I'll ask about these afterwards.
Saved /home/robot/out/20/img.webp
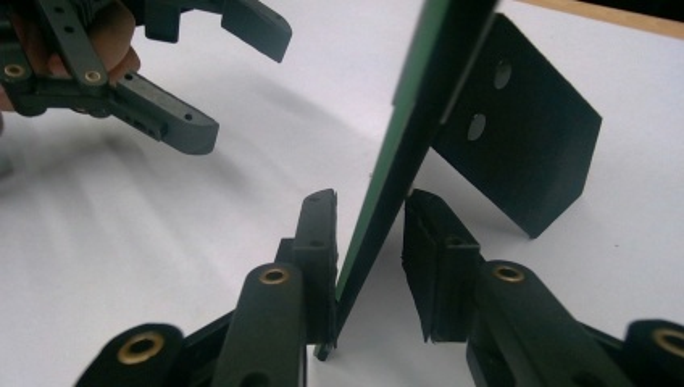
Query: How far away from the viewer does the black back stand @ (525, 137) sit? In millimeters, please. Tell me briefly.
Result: Maybe 143 mm.
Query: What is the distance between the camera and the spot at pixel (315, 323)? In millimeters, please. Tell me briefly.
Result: About 73 mm from the camera.
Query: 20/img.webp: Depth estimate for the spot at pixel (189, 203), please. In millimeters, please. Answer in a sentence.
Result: The camera is 209 mm from the spot at pixel (189, 203).
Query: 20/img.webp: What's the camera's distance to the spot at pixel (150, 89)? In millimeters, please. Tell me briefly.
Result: About 140 mm.
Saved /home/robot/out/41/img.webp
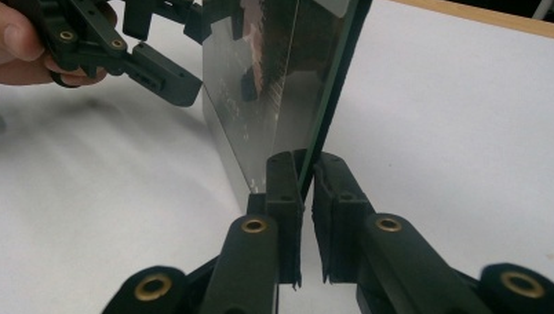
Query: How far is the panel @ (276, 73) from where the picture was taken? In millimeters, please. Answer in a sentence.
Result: It's roughly 97 mm from the lens.
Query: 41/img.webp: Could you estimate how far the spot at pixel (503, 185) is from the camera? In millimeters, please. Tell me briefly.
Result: Close to 186 mm.
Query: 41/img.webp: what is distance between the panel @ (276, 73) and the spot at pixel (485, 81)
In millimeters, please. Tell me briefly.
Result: Just about 246 mm.
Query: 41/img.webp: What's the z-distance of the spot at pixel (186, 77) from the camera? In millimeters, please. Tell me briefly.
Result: About 182 mm.
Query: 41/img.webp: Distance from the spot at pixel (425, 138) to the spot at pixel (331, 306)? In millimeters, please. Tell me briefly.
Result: 139 mm
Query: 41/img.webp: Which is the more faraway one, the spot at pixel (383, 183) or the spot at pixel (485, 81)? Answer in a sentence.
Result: The spot at pixel (485, 81) is farther.
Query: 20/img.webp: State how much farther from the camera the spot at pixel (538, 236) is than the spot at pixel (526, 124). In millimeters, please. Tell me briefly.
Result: Something like 36 mm.
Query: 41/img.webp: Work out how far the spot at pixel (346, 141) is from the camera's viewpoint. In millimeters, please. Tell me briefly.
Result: 220 mm from the camera.
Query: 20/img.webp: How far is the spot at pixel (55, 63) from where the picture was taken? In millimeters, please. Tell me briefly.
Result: Approximately 151 mm.
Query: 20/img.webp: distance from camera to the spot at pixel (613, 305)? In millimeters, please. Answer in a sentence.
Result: I'd estimate 151 mm.
